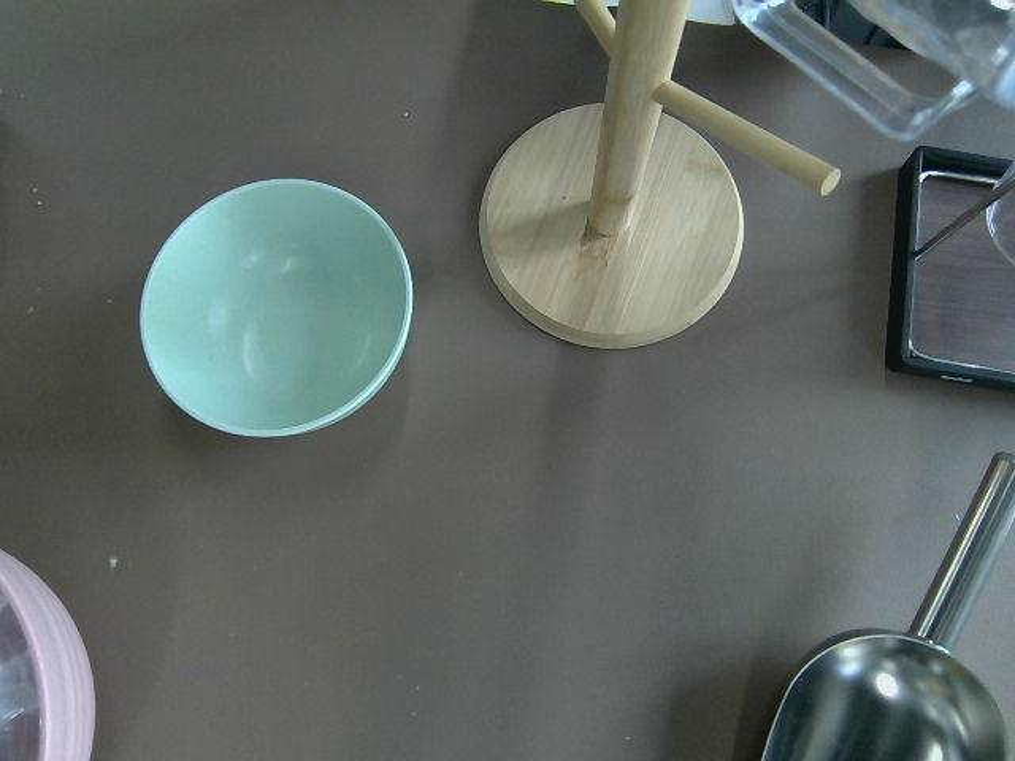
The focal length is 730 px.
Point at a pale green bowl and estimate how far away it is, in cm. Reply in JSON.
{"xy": [278, 305], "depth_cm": 40.7}
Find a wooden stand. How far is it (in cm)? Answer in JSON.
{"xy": [611, 224], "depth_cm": 39.9}
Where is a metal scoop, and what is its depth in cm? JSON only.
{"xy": [888, 715], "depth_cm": 33.7}
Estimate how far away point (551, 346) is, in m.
0.41
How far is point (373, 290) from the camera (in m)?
0.39
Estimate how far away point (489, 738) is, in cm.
35.9
